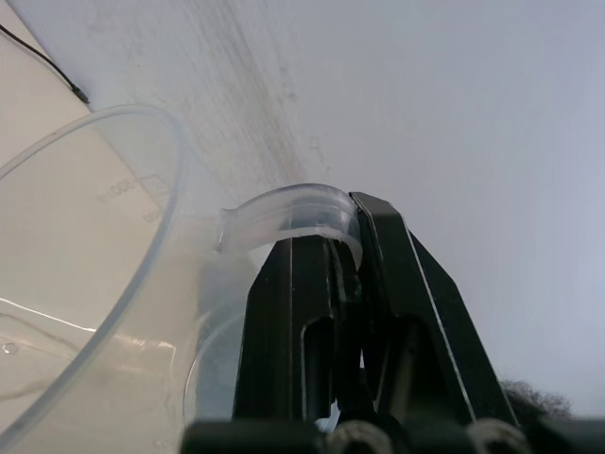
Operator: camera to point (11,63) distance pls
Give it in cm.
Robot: Roughly 42.8 centimeters
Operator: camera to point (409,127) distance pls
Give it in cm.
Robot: Roughly 62.3 centimeters
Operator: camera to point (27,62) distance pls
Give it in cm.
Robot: Roughly 45.8 centimeters
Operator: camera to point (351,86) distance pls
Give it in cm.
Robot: Roughly 58.7 centimeters
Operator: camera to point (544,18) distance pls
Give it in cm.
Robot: Roughly 52.5 centimeters
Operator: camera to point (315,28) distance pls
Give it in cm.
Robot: Roughly 54.0 centimeters
